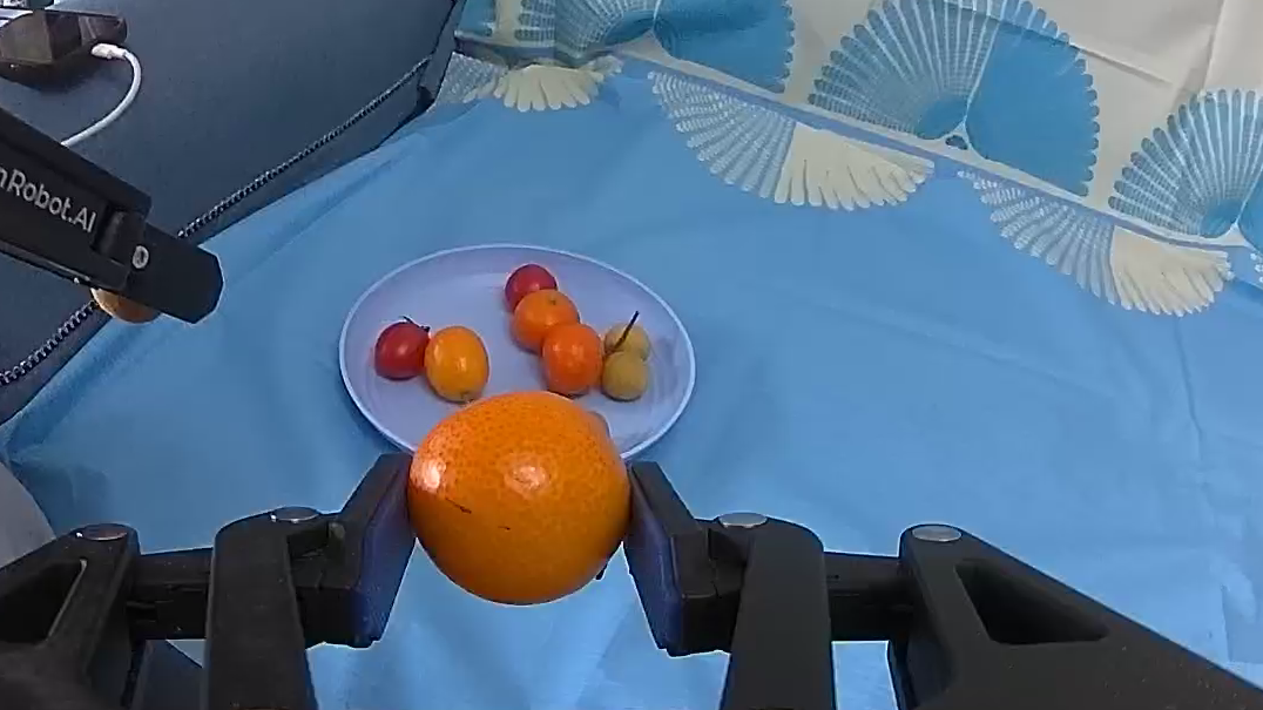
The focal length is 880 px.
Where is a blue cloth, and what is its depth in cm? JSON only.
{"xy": [898, 367], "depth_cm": 50.7}
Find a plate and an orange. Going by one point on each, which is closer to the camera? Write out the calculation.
Plate: at (448, 288), depth ≈ 53.9 cm
Orange: at (520, 479), depth ≈ 11.6 cm
Depths: 11.6 < 53.9
Closer: orange
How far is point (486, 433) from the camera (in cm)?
12.2
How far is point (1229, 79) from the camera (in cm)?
57.5
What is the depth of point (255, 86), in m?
0.57
